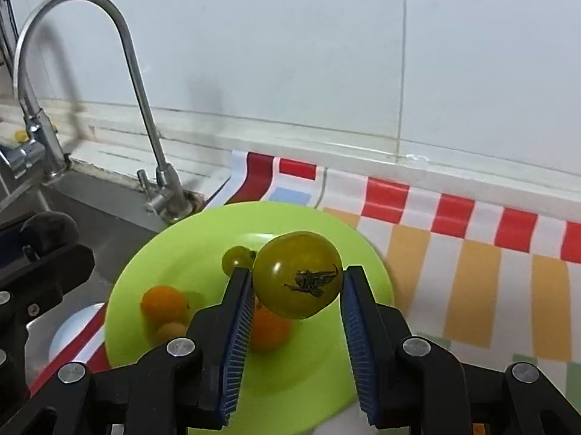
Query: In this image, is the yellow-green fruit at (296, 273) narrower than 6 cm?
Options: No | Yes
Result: Yes
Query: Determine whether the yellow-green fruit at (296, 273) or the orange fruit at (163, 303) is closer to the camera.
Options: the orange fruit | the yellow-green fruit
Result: the yellow-green fruit
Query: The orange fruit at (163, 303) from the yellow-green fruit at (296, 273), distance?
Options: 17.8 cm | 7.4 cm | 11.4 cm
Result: 17.8 cm
